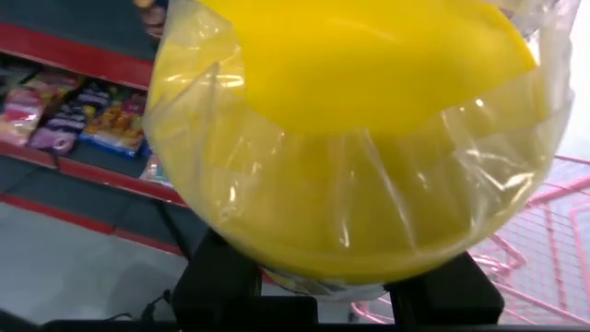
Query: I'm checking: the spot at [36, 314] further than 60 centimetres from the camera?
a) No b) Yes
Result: b)
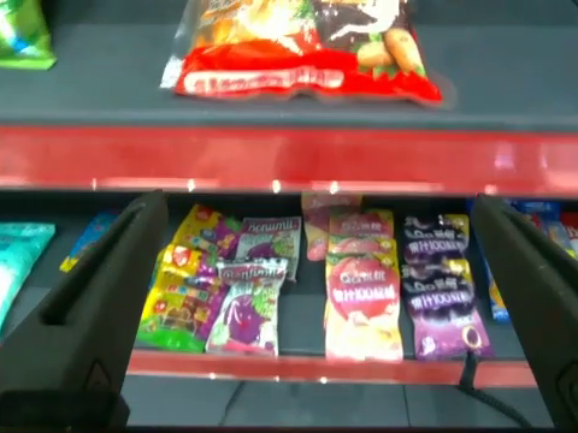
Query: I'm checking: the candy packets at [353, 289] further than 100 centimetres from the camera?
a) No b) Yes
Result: a)
